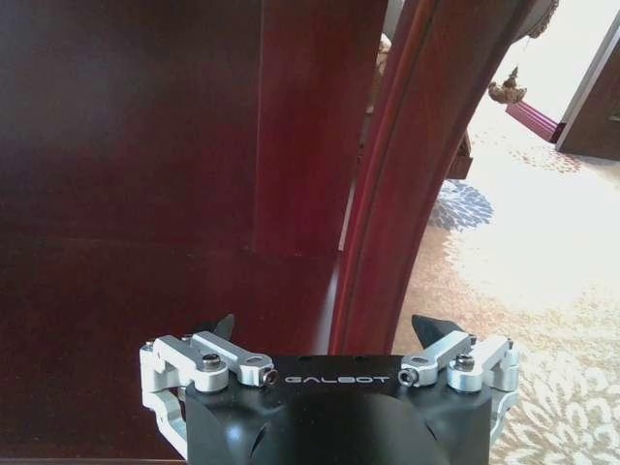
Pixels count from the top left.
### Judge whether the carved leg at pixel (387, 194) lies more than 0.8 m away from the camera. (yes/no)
No.

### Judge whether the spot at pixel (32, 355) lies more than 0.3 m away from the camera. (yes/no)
Yes.

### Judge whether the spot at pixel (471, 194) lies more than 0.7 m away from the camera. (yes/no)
Yes.

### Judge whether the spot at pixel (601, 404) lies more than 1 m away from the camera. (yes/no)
No.

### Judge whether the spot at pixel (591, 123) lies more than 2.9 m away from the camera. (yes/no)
No.

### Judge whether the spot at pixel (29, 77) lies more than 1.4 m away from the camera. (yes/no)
No.

